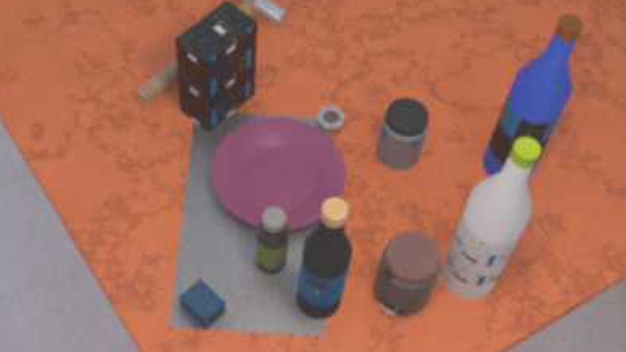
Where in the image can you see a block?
[201, 304]

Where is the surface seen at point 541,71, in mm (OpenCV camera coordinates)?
(290, -132, 1238)

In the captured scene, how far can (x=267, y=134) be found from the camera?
1414 mm

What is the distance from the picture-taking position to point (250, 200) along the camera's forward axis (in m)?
1.358

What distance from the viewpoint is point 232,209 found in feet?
4.360

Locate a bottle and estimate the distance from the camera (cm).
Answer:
(325, 262), 114.6 cm

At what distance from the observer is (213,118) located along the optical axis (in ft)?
4.608

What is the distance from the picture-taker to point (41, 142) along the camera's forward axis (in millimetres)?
1391

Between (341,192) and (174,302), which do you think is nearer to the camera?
(174,302)

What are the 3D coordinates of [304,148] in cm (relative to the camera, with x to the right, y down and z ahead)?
(-1.2, -3.9, 141.0)

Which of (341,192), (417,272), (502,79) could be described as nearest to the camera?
(417,272)

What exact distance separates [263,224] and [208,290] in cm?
11.5

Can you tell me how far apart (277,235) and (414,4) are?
555 millimetres

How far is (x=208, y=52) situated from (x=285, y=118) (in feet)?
0.580

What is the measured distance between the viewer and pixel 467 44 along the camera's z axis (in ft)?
5.111

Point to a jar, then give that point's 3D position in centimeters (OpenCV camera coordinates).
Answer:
(403,134), at (12.4, -5.7, 133.9)

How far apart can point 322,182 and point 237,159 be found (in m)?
0.127

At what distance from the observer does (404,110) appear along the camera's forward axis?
1352 millimetres

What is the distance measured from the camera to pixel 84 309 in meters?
2.020
